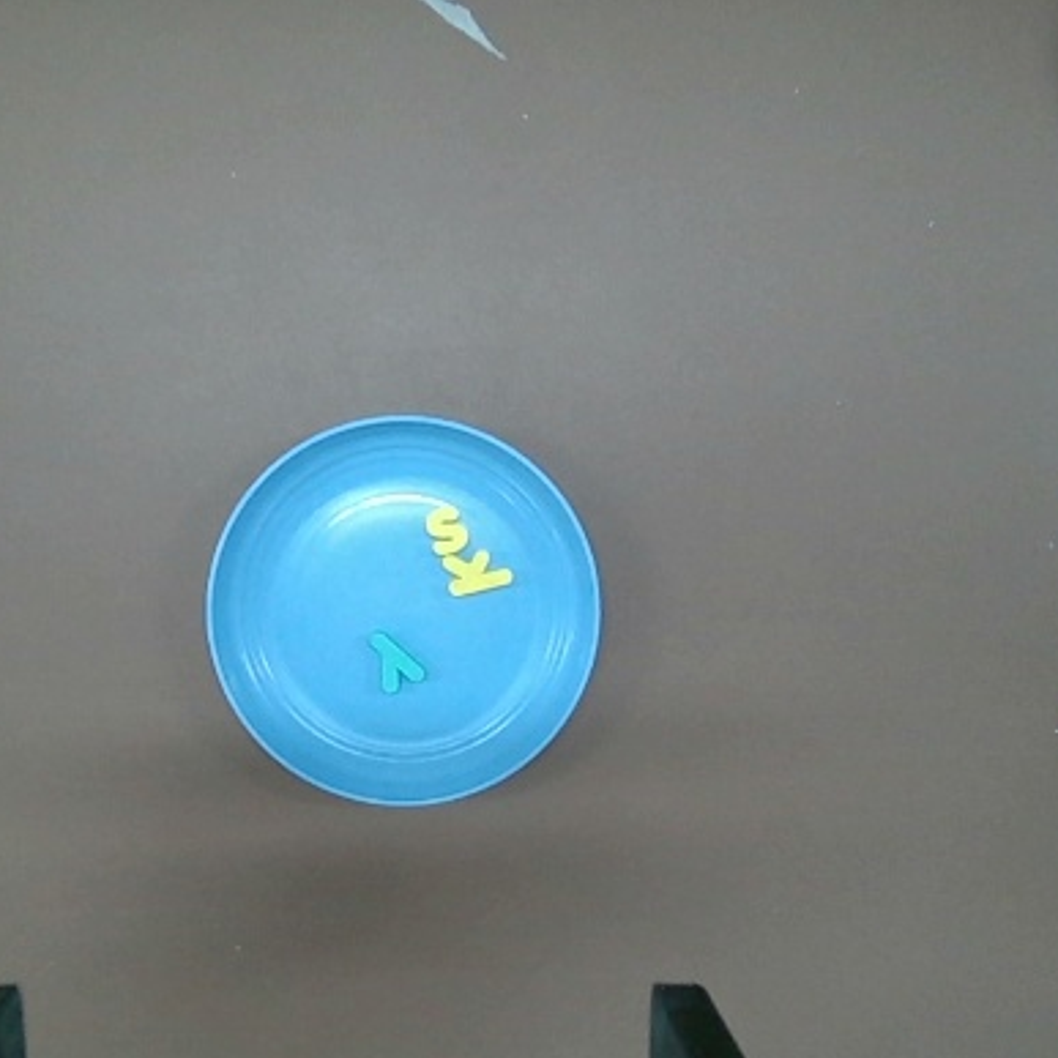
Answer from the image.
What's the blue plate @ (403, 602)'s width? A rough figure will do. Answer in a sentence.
Width-wise, the blue plate @ (403, 602) comes in at 20 centimeters.
